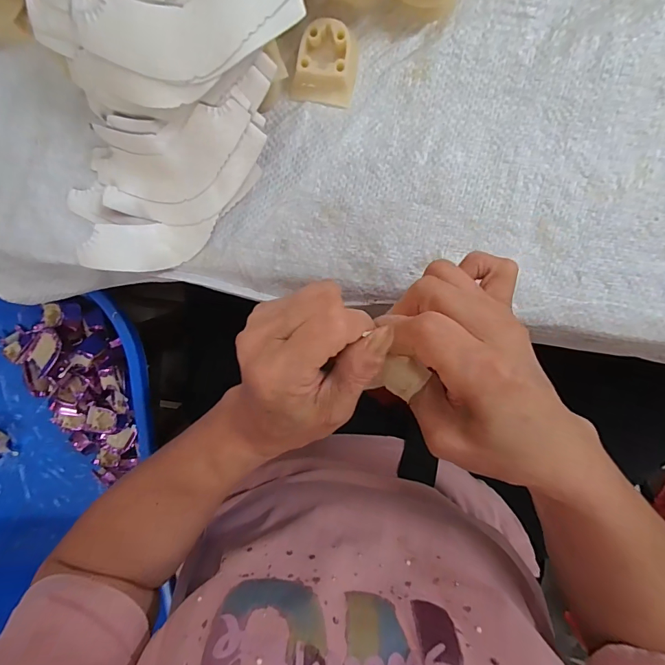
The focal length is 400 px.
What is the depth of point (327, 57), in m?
0.234
